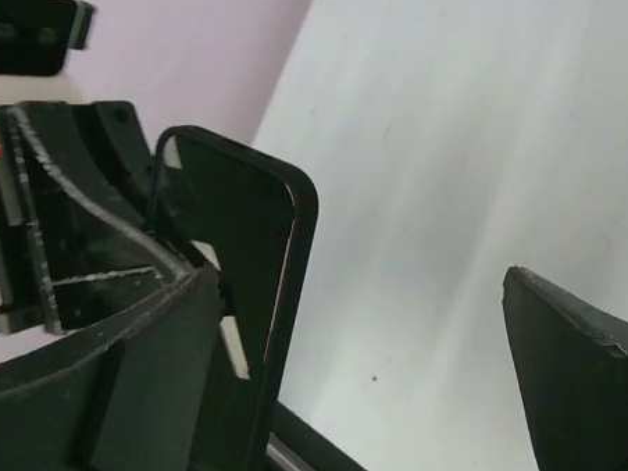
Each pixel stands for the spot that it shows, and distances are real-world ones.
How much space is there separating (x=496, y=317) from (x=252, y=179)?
30.6 cm

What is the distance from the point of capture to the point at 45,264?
23.9cm

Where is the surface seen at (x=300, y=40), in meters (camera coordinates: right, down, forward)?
(-0.018, -0.275, 0.766)

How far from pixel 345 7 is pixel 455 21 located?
0.200m

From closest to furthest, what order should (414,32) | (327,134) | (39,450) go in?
(39,450) → (414,32) → (327,134)

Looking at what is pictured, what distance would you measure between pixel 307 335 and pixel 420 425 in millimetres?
169

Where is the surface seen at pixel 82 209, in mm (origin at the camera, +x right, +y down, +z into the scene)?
(-98, -11, 239)

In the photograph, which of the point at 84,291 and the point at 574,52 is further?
the point at 574,52

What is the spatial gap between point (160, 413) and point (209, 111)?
702 mm

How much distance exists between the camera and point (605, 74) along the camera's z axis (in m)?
0.425

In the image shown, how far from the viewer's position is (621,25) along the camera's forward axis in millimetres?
426

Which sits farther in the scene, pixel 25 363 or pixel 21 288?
pixel 21 288

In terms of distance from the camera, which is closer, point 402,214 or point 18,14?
point 18,14

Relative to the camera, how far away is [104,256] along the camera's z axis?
23.9cm

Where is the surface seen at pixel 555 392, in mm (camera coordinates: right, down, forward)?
(49, 32, 107)

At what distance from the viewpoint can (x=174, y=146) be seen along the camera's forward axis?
21.7 cm

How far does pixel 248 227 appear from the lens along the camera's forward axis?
20.4 centimetres

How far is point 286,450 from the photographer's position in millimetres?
560

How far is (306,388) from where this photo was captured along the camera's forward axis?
56.7cm

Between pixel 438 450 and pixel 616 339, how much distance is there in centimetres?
39.1

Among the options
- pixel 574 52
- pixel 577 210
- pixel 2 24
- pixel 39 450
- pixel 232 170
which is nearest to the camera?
pixel 39 450

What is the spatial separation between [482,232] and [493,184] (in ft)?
0.149

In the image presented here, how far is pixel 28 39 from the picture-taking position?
249mm
